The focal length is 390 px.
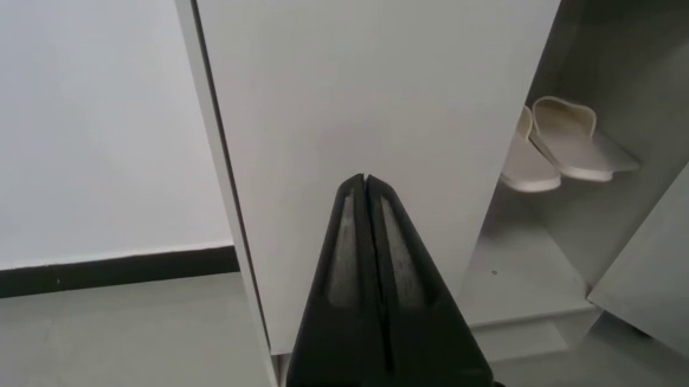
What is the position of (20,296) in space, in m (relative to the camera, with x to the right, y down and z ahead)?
(-0.557, 0.177, 0.642)

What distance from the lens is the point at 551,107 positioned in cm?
47.6

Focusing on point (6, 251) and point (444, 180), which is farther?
point (6, 251)

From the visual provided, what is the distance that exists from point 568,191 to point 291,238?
1.444ft

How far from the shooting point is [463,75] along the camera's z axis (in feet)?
0.843

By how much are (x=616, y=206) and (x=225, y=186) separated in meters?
0.466

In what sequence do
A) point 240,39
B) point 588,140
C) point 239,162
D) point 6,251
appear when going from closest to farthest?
point 240,39 < point 239,162 < point 588,140 < point 6,251

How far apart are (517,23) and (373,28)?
0.092 m

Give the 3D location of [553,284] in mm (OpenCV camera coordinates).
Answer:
(293, 128, 548)

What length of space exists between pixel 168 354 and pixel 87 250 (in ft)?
0.716

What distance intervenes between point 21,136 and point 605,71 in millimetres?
736

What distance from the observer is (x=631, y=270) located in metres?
0.459

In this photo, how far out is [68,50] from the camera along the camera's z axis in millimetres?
432

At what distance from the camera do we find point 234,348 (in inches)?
23.32

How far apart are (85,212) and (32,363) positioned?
9.71 inches

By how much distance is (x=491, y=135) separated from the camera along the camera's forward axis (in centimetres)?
29.5

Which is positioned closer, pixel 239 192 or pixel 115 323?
pixel 239 192

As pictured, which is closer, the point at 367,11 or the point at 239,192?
the point at 367,11

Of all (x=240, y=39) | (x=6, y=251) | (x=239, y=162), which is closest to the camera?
(x=240, y=39)

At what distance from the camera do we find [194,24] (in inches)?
7.89

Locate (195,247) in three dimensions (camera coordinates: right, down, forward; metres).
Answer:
(-0.253, 0.093, 0.651)

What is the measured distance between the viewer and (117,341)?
1.946ft

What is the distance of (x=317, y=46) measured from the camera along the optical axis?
22.4 centimetres
